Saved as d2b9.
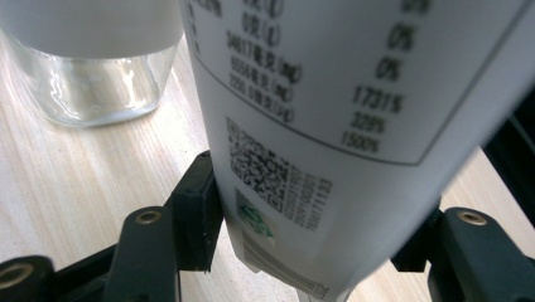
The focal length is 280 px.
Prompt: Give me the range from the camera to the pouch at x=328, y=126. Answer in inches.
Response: 1.7

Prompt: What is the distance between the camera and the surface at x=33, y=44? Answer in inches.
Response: 4.0

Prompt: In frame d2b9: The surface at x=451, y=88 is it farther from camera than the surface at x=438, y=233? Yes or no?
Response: no

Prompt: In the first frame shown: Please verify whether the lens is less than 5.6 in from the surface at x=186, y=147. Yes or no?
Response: no

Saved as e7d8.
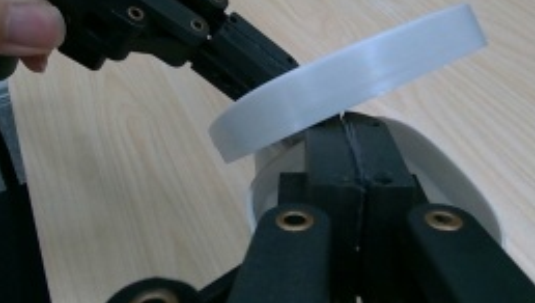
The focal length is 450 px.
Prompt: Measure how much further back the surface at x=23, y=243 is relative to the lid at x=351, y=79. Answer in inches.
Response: 9.1

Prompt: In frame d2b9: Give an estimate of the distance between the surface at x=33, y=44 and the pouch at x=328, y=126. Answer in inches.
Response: 4.7

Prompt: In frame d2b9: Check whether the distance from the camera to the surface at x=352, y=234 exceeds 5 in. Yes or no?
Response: no

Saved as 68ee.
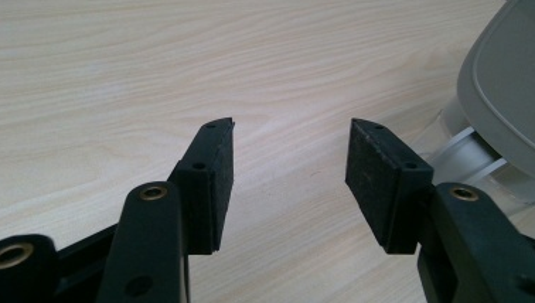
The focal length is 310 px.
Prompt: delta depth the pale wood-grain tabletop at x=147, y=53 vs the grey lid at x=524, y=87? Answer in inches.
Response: 5.5

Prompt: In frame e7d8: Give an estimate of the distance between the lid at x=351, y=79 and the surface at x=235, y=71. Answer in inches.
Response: 3.1

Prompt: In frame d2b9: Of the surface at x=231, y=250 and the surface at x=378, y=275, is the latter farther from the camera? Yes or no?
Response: yes

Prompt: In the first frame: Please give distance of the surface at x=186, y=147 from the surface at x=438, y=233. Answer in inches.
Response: 6.2

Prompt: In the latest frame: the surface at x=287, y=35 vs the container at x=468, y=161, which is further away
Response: surface at x=287, y=35

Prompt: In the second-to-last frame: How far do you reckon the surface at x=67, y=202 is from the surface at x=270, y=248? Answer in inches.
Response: 9.6

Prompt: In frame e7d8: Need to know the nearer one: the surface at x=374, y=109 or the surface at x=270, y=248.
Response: surface at x=270, y=248

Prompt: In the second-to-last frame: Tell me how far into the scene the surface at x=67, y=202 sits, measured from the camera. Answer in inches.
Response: 11.0

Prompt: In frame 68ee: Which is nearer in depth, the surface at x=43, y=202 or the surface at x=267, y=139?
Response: surface at x=43, y=202

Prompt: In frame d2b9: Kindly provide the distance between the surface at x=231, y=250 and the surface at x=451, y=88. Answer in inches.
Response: 6.5

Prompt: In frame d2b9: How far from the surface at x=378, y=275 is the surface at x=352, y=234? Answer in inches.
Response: 7.7

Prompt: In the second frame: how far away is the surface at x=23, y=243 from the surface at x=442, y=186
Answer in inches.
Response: 11.2

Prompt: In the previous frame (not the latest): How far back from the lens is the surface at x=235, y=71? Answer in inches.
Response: 6.5

